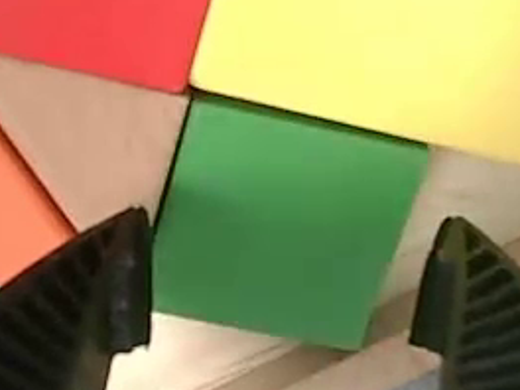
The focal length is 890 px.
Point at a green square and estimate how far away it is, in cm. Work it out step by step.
Location: (286, 219)
Edge pixels: (167, 199), (395, 253)
Size in pixels = sqrt((395 - 167)**2 + (253 - 199)**2) = 234 px
Actual size ~ 3.7 cm
Distance = focal length * actual size / size in pixels = 890 * 3.7 / 234 = 14.1 cm
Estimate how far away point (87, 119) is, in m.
0.133
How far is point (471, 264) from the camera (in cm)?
11.4
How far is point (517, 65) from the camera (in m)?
0.132
